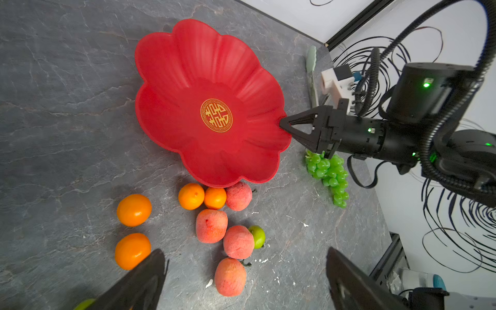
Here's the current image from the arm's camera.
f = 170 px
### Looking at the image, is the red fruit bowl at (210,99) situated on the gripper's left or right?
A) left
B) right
A) left

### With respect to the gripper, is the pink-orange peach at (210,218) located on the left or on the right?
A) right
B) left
B) left

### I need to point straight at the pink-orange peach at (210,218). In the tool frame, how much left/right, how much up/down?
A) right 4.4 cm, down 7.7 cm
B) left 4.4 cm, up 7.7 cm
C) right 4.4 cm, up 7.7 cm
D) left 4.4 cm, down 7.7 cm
D) left 4.4 cm, down 7.7 cm

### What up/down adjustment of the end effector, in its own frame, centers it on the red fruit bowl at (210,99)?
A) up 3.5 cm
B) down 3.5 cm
A) up 3.5 cm

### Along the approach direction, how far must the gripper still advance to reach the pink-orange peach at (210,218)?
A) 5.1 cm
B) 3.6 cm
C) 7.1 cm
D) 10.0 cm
D) 10.0 cm

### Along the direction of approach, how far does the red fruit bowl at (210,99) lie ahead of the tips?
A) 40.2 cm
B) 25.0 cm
B) 25.0 cm

